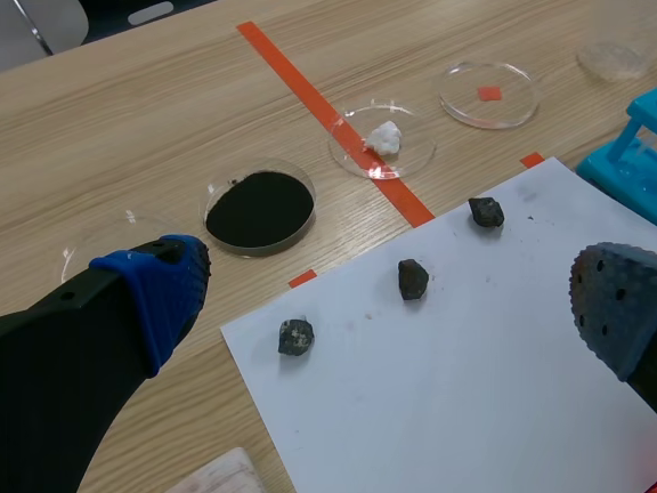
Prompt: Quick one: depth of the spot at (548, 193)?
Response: 34.7 centimetres.

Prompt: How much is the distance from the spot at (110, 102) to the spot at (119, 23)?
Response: 76.7 centimetres.

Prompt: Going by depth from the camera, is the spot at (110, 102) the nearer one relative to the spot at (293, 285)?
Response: Nope.

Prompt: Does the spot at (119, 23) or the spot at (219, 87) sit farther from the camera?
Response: The spot at (119, 23).

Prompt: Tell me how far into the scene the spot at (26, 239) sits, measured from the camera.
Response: 34.6 centimetres.

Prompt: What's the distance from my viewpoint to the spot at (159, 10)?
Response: 107.9 centimetres.

